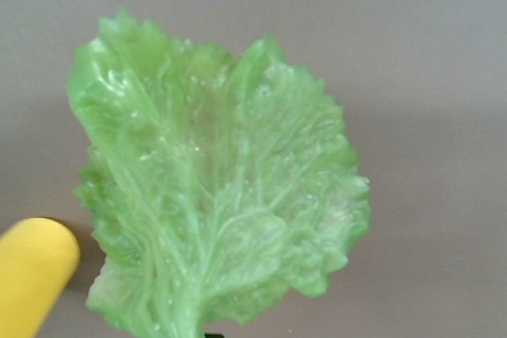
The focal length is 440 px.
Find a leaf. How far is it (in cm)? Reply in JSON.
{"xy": [216, 200], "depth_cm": 13.8}
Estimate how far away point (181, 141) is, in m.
0.135
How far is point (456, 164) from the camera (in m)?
0.273
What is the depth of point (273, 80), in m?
0.141
